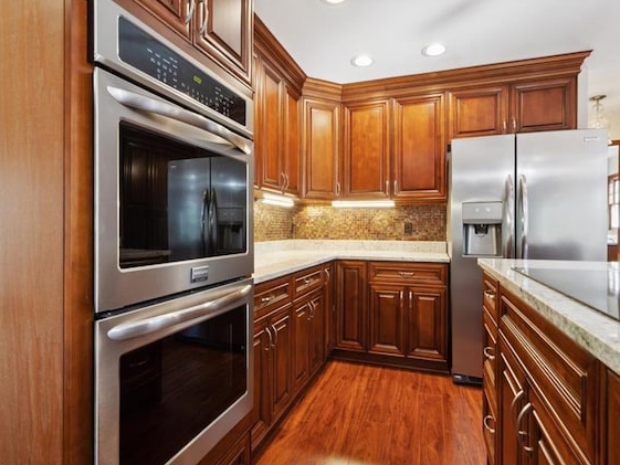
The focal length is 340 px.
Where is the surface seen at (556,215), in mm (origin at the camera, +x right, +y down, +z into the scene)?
(1693, -113, 2297)

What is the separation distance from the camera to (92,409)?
0.75 metres

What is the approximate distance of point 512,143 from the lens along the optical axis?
2394 millimetres

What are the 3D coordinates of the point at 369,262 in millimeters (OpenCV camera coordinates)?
(496, 248, 2795)

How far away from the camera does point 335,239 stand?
137 inches

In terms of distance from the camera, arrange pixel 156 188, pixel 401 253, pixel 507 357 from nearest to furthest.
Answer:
1. pixel 156 188
2. pixel 507 357
3. pixel 401 253

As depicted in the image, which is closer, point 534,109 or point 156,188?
point 156,188

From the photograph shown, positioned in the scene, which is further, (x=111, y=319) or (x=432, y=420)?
(x=432, y=420)

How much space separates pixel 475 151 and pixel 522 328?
1.85 metres

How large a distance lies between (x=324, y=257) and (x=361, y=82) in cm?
168

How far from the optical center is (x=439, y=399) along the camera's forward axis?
2.26 m

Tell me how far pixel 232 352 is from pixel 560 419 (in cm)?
100

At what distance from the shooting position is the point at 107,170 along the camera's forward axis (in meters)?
0.76

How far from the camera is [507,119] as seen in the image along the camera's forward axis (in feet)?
9.08

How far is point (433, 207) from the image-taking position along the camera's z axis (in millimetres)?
3221

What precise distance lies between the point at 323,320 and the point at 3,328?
81.6 inches

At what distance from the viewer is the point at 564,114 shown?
2.65 meters

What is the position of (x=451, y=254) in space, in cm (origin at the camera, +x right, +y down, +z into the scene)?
(108, 17, 255)

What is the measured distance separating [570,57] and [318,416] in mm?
3155

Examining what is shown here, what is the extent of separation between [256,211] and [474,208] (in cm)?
170

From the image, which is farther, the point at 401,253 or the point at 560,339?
the point at 401,253

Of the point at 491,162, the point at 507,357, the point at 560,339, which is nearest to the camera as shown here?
the point at 560,339

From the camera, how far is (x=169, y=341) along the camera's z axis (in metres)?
0.95
